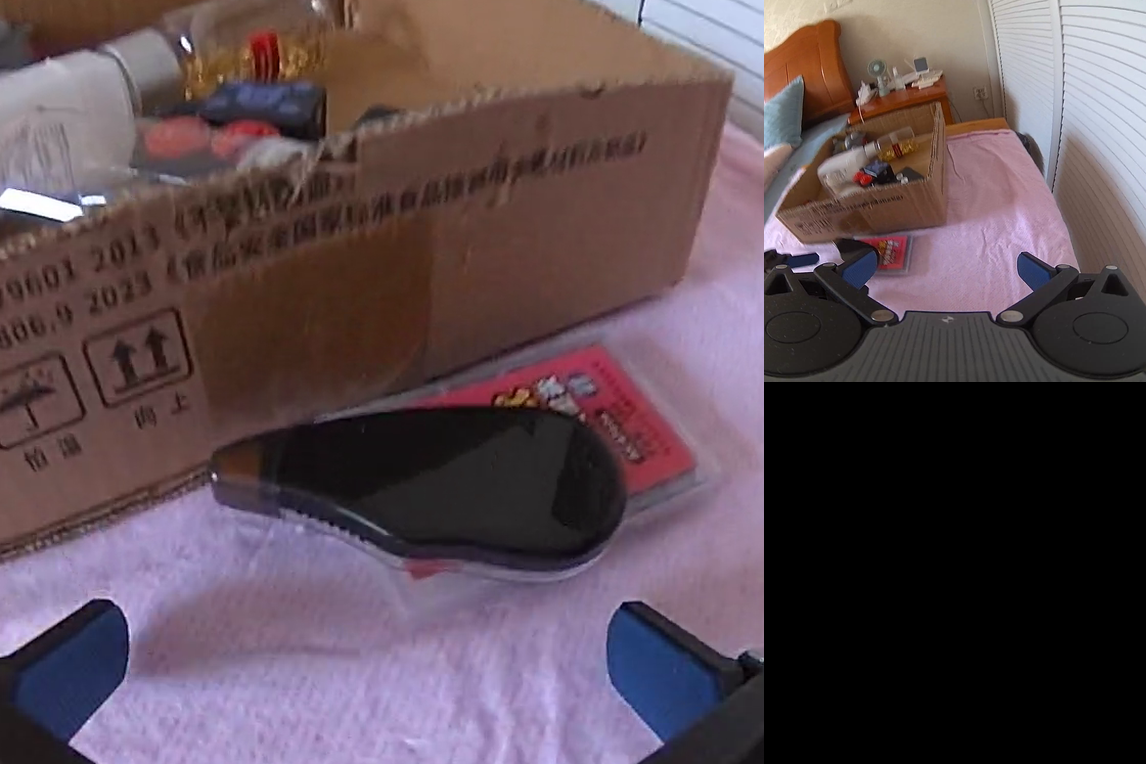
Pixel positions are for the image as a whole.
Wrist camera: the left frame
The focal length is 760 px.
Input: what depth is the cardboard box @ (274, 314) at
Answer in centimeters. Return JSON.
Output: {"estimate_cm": 15.6}
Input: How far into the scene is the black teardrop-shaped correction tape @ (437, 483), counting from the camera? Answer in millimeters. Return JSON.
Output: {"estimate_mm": 153}
